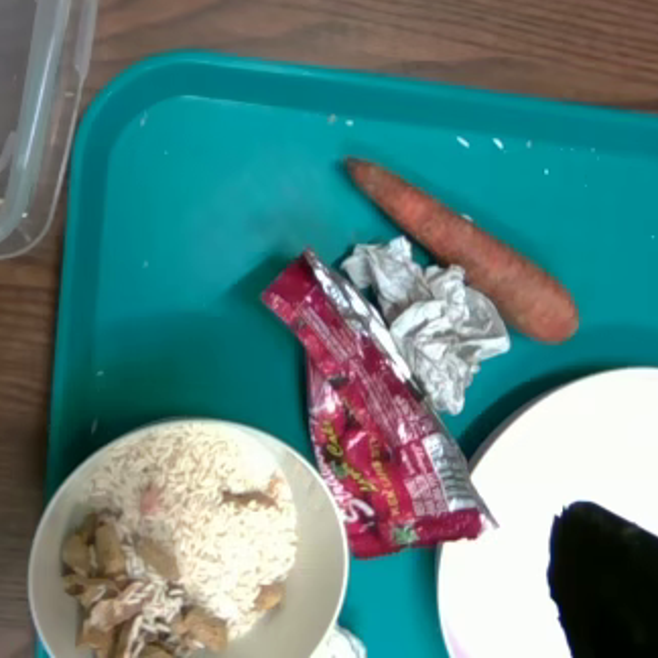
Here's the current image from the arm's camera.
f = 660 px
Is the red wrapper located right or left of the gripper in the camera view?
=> right
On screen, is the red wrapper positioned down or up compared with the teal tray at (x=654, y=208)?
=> down
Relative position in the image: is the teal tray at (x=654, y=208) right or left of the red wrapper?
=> right
